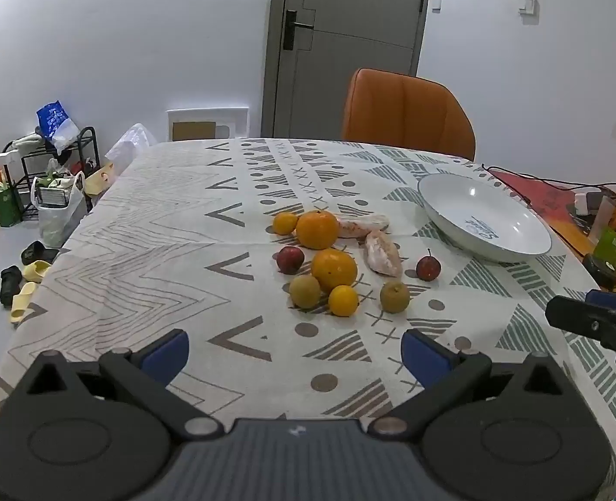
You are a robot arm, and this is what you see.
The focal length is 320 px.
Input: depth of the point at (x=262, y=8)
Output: 132.5 cm.
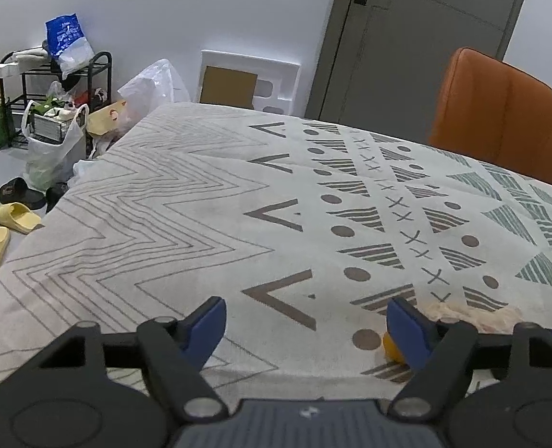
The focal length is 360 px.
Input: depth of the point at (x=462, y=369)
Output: 6.9 cm.
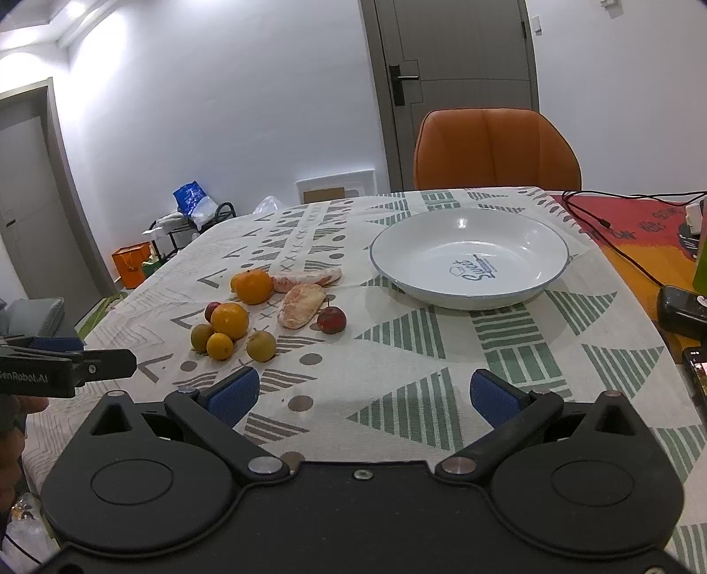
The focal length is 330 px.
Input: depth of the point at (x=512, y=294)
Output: 23.9 cm.
